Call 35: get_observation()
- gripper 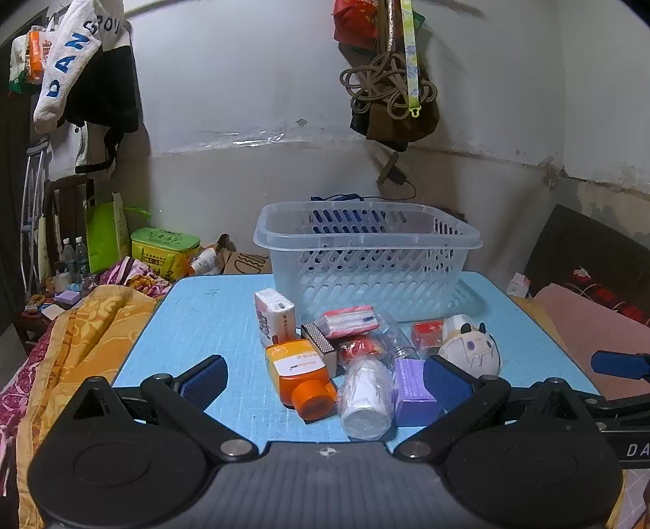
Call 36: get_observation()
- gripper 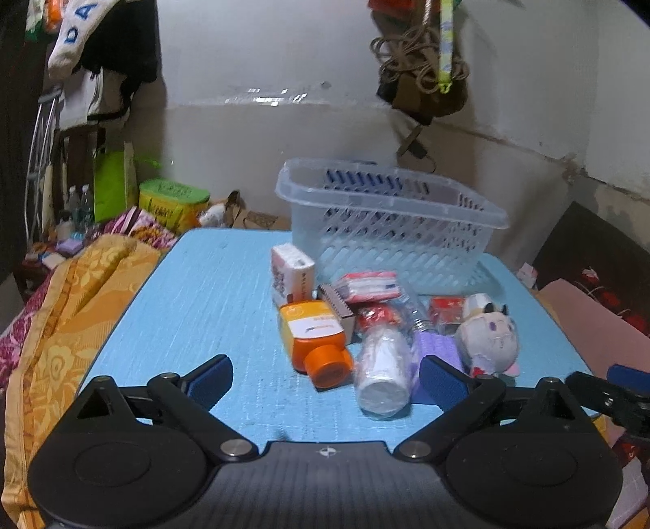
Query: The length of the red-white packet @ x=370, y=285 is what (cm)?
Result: around 6.3 cm
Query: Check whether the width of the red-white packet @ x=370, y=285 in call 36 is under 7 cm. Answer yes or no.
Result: Yes.
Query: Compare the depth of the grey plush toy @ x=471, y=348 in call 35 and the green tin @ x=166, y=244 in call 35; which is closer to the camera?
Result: It's the grey plush toy.
